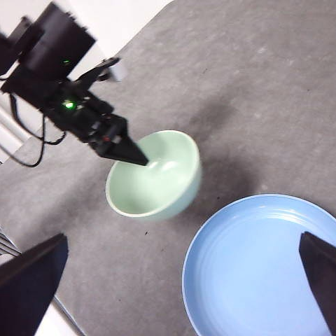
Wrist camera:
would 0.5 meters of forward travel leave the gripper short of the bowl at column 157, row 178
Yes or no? No
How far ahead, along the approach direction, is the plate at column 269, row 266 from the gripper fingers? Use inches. Approximately 8.0 inches
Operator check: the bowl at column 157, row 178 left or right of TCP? Left
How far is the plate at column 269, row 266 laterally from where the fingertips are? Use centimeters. Right: 10.1 centimeters
